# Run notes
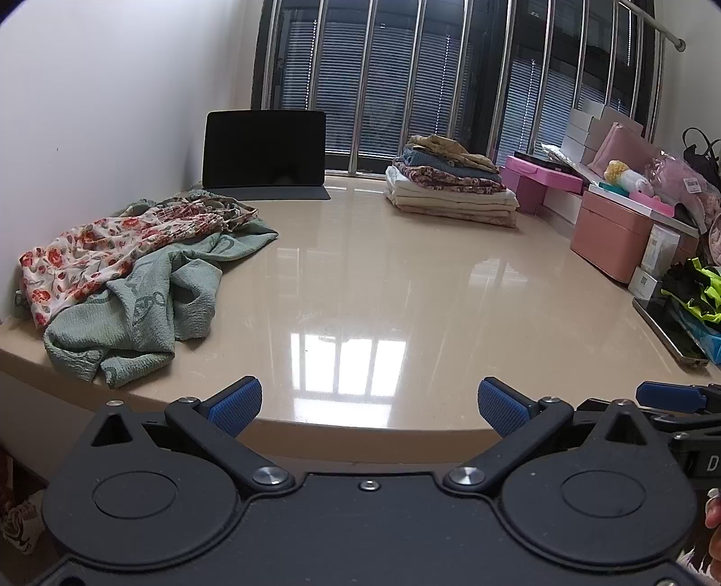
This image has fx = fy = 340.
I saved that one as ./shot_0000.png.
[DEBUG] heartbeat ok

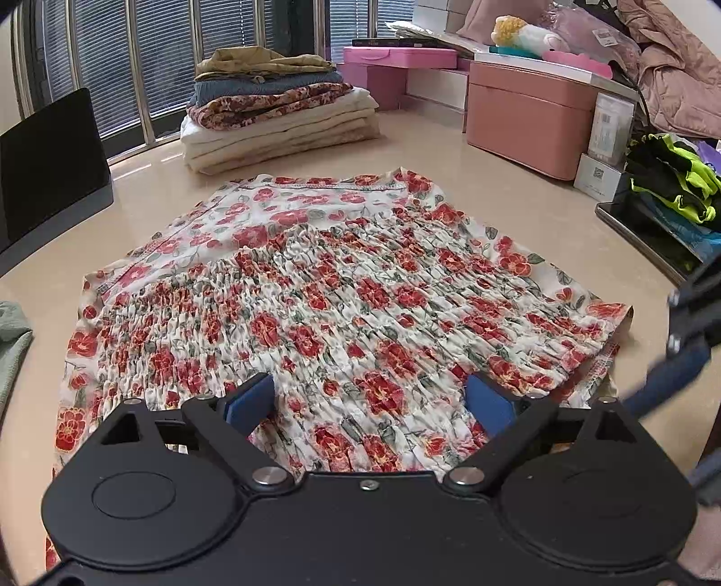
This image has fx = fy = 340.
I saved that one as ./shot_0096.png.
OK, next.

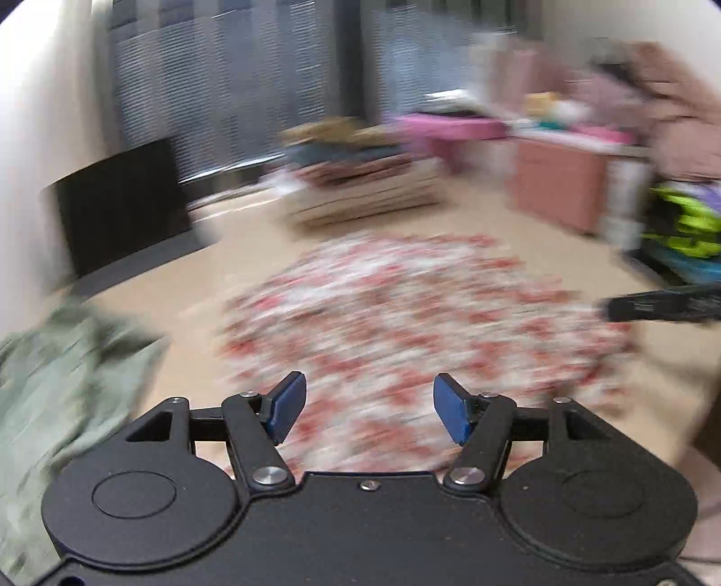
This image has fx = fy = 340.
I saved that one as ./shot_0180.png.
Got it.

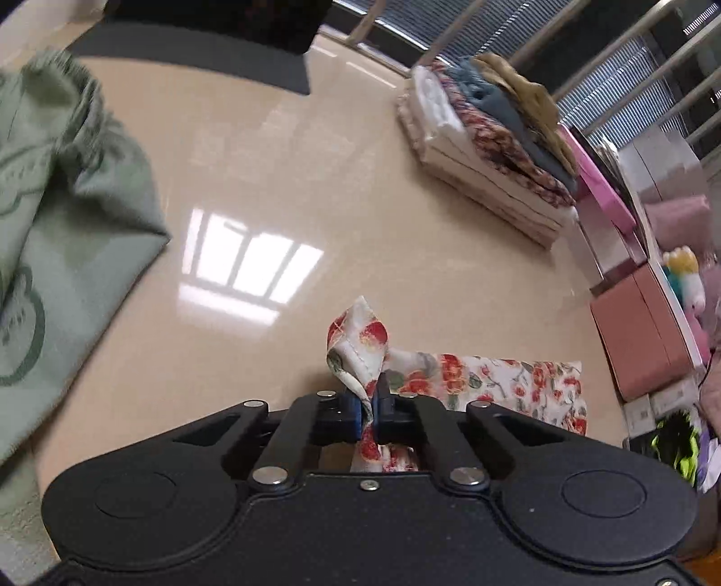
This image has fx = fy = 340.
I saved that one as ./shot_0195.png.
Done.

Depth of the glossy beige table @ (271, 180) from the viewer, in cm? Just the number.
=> 21.2
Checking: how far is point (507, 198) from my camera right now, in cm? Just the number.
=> 35.3
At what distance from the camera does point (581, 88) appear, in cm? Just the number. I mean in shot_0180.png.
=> 51.7
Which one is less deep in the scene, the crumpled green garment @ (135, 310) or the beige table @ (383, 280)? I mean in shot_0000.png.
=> crumpled green garment
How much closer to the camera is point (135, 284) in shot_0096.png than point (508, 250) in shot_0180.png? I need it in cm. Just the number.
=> 18.1
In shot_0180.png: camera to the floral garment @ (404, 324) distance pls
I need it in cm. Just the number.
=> 27.8
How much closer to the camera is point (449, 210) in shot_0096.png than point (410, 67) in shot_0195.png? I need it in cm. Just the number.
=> 25.8
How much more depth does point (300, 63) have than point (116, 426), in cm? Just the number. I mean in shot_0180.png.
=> 46.3
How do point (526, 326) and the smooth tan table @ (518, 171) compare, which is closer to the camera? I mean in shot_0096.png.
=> point (526, 326)
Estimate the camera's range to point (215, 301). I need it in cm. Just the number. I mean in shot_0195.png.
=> 15.4
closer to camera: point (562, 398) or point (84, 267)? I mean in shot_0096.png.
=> point (562, 398)
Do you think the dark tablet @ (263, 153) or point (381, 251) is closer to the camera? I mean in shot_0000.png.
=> point (381, 251)
